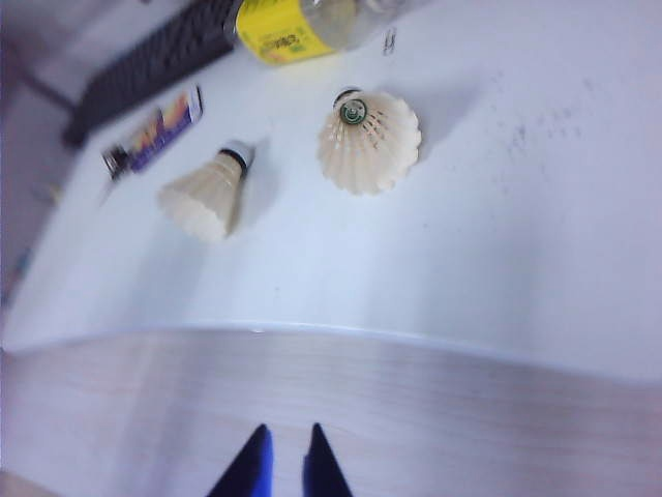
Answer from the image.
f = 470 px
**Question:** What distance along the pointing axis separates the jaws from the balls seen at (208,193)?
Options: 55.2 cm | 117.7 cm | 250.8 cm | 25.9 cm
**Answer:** 25.9 cm

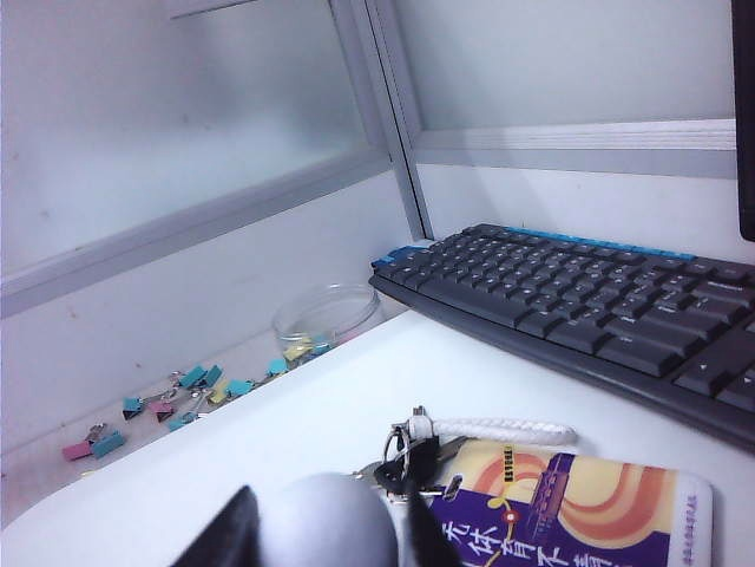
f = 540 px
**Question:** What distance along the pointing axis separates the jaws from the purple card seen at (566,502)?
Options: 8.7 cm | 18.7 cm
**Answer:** 8.7 cm

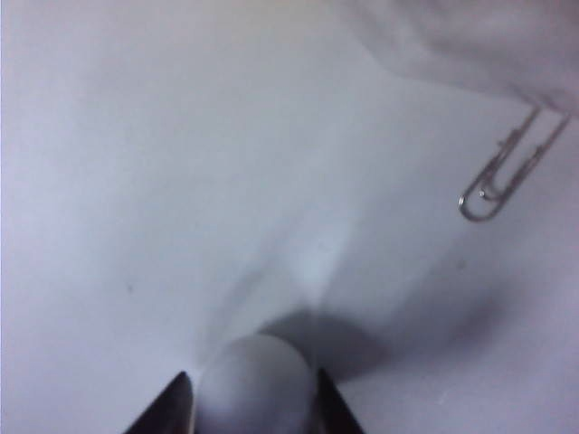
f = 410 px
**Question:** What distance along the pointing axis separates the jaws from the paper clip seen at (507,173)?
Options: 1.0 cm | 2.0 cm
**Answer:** 2.0 cm

